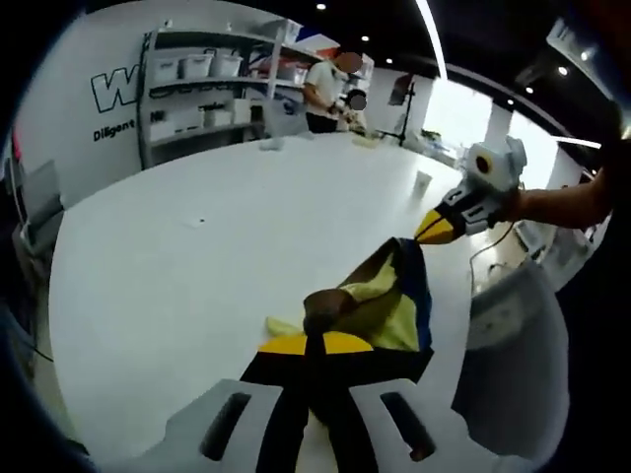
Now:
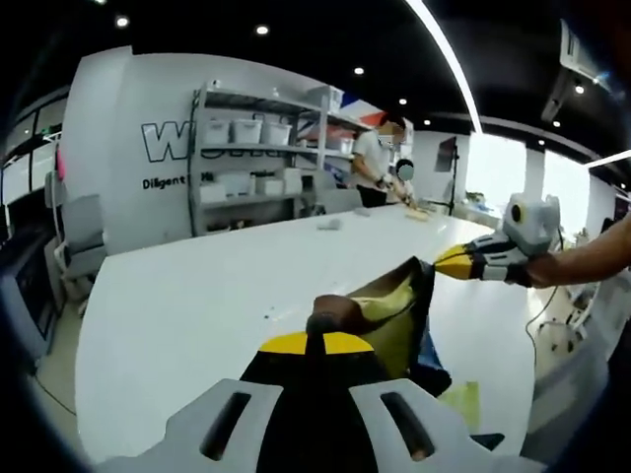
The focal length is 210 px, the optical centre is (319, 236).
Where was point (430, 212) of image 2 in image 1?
[379, 140]
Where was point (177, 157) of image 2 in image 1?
[127, 101]
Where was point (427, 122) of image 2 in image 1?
[389, 61]
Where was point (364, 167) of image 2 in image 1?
[315, 96]
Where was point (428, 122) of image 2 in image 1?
[390, 61]
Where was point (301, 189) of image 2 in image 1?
[250, 119]
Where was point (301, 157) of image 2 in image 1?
[251, 88]
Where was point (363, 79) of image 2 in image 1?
[325, 14]
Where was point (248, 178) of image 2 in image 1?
[197, 112]
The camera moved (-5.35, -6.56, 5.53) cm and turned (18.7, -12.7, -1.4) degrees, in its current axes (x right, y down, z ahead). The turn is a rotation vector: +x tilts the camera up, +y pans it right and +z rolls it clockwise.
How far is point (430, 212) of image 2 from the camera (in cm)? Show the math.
Same point in image 1: (379, 140)
Lens distortion: too large to triangulate
Estimated depth ≈ 176.0 cm
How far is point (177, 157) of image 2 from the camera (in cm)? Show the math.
Same point in image 1: (127, 101)
Lens distortion: too large to triangulate
Estimated depth ≈ 185.5 cm
